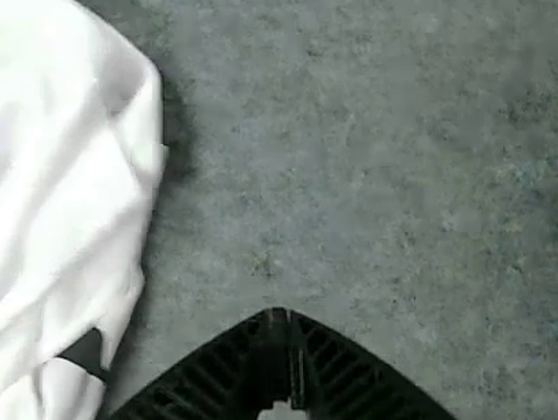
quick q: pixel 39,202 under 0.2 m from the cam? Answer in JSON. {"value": false}
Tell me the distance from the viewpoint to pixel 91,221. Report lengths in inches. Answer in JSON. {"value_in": 9.9}
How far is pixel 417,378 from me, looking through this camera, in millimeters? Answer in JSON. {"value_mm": 274}
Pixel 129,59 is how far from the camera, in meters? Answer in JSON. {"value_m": 0.265}
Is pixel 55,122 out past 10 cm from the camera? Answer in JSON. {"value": true}
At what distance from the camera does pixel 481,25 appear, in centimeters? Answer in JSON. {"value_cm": 27.7}
